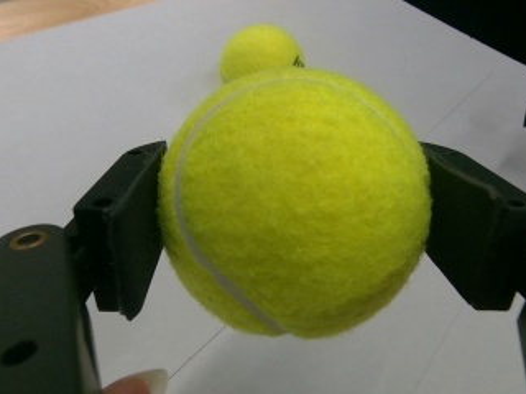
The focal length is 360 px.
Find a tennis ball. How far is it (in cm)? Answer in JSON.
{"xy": [293, 206], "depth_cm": 7.6}
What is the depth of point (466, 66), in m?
0.41
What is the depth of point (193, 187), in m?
0.08
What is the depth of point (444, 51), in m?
0.42
